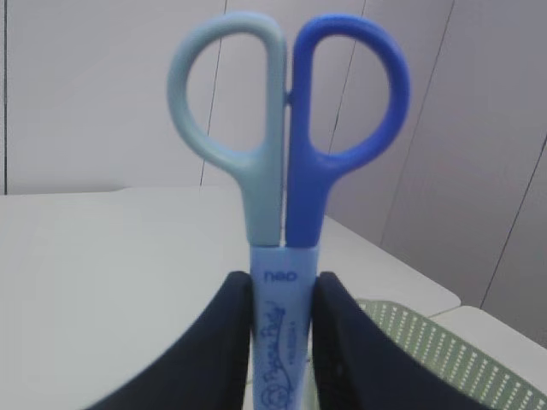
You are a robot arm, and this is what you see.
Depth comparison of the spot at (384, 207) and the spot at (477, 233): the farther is the spot at (384, 207).
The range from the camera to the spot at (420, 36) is 1.190 m.
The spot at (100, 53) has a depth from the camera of 0.796 m.
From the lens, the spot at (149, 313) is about 0.535 m away.
